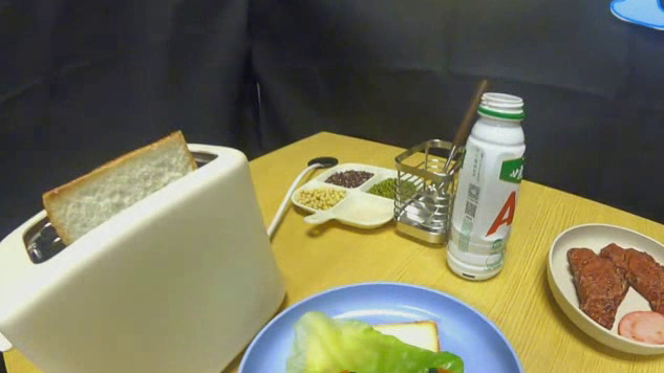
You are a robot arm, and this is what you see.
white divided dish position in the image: (349, 197)
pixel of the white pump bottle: white pump bottle not visible
